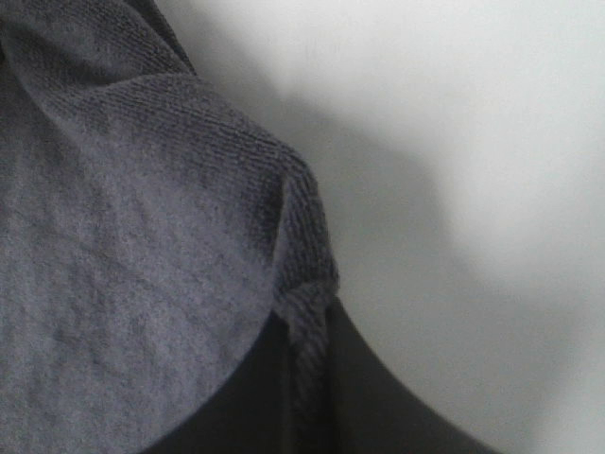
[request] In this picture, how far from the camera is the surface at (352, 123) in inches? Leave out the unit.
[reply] 6.5
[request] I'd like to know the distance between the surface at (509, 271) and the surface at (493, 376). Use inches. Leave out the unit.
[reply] 1.4
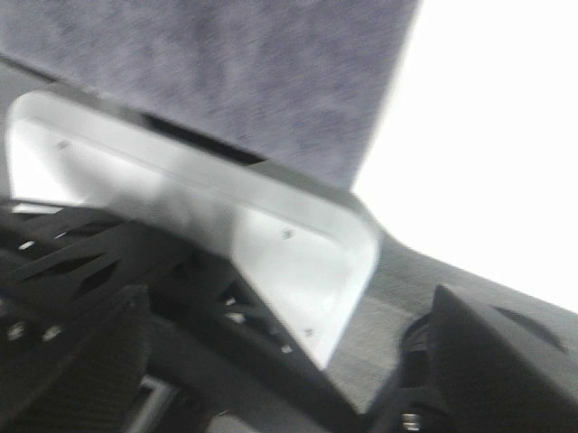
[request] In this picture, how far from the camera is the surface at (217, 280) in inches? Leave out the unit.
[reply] 19.0
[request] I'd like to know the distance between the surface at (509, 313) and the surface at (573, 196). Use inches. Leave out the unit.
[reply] 57.7
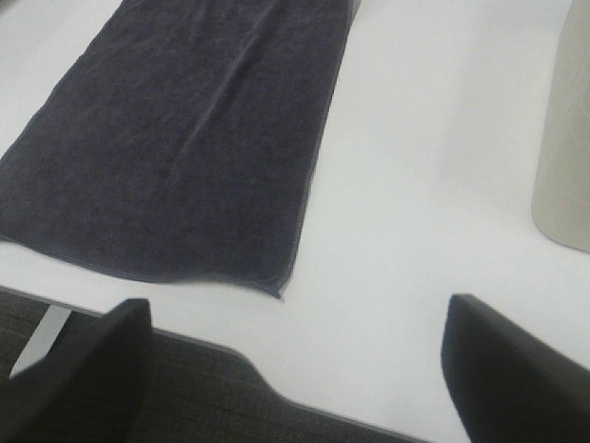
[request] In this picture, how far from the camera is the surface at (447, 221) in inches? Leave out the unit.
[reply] 17.1
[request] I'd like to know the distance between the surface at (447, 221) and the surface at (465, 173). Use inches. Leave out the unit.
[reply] 2.4
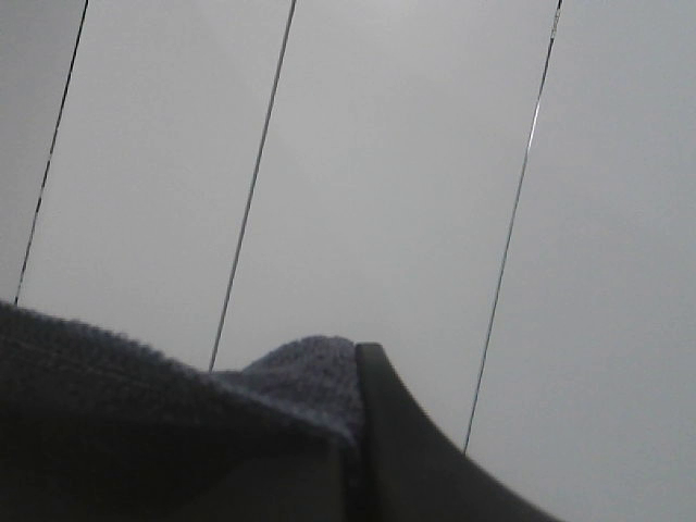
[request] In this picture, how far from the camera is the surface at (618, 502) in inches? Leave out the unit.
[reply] 33.1
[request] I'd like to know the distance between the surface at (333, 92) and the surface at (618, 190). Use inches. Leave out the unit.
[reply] 18.3
